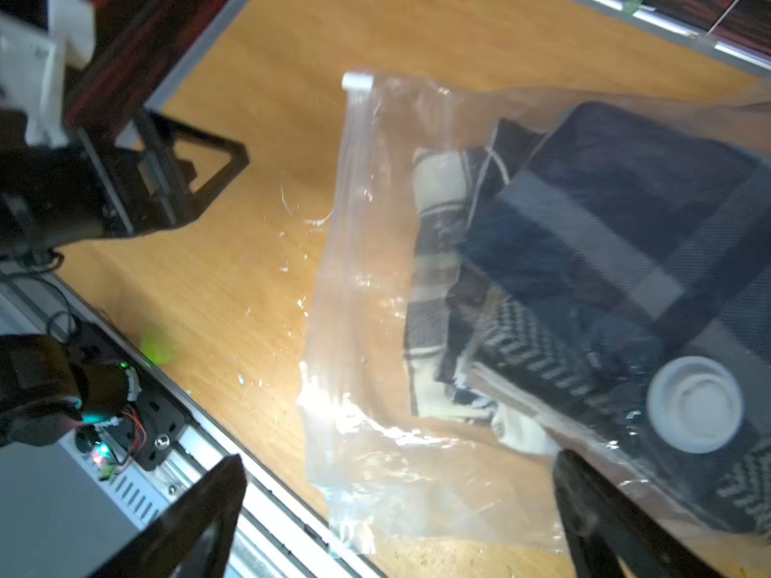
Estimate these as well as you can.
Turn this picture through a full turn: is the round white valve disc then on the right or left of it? right
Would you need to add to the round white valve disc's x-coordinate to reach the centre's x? no
